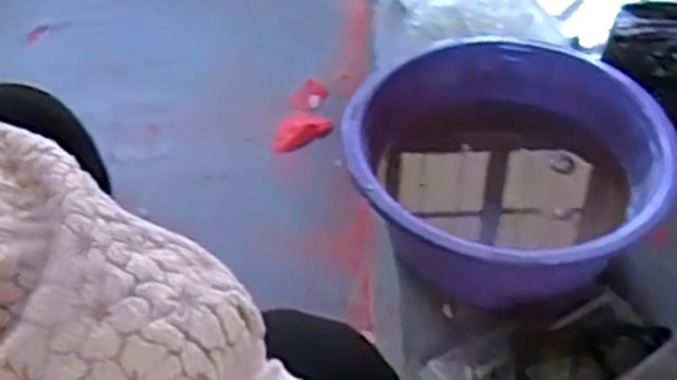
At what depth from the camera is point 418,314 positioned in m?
0.76

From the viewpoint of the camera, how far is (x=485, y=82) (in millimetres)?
882

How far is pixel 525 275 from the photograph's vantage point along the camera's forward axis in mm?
746

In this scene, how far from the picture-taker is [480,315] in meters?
0.74

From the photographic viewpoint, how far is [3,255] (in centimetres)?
30.9

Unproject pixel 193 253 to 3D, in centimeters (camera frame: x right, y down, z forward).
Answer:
(-5.0, 2.2, 33.0)

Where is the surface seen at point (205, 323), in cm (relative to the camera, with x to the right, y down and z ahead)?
(-4.2, 4.3, 30.5)

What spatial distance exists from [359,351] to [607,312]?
37.4 centimetres

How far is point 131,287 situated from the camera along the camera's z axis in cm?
30.1

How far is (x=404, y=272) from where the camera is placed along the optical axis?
781mm

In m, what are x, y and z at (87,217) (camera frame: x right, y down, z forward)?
(-0.081, 0.008, 0.309)

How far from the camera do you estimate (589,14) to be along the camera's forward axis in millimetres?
1107

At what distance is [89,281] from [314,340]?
152mm

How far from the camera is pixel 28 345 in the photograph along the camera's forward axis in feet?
0.94

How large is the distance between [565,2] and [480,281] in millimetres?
512
